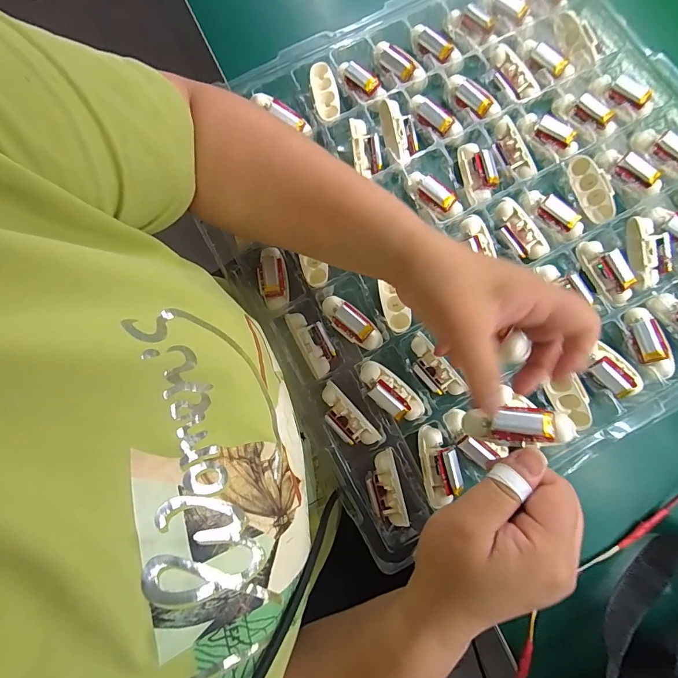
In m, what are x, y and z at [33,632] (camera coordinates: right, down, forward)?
(-0.114, 0.109, 0.145)

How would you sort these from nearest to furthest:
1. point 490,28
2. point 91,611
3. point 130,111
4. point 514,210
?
1. point 91,611
2. point 130,111
3. point 514,210
4. point 490,28

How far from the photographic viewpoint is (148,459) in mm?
189

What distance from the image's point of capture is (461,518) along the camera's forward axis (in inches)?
8.54

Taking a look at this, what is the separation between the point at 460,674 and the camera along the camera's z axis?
3.561ft

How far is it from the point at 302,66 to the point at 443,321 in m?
0.324

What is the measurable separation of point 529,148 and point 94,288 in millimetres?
388

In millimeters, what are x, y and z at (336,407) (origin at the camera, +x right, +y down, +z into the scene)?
(-2, 58, 330)

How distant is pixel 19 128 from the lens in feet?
0.528

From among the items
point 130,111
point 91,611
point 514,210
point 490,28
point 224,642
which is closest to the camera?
point 91,611

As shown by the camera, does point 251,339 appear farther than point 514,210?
No

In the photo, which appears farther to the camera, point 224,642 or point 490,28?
point 490,28

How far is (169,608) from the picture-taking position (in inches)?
7.10

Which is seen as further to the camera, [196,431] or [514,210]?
[514,210]

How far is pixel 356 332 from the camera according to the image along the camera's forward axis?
33.9cm

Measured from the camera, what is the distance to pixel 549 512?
21.2cm

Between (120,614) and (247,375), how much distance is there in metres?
0.122

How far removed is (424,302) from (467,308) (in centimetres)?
2.4

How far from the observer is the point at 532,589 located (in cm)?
19.8

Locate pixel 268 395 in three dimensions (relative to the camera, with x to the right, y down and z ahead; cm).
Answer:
(-4.4, 3.5, 24.4)

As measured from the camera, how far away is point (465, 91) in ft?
1.242

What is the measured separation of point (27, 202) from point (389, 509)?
0.300 meters

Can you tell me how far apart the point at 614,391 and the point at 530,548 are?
0.188m
